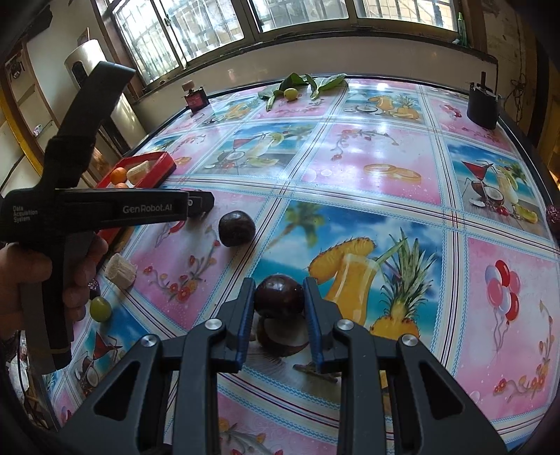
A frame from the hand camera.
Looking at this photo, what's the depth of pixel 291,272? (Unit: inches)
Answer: 5.4
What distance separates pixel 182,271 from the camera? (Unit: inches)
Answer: 6.4
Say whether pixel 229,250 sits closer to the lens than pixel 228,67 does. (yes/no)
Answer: yes
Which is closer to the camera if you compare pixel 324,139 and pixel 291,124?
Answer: pixel 324,139
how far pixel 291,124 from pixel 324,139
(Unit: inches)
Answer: 2.8
